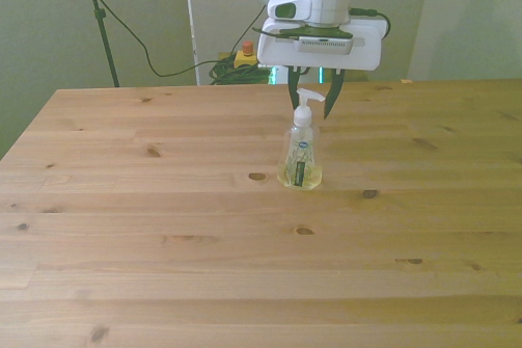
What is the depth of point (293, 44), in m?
0.654
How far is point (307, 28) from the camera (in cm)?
63.6
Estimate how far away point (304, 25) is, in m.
0.641
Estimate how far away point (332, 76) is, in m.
0.677
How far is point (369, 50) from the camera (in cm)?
64.4
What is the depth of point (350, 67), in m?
0.660
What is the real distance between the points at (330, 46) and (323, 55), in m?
0.019
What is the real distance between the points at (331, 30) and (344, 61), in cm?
5.9
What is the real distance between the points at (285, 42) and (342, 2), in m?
0.106
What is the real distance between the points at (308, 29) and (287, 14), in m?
0.042
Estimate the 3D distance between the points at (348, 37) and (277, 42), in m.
0.110
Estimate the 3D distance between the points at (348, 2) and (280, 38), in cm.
11.6
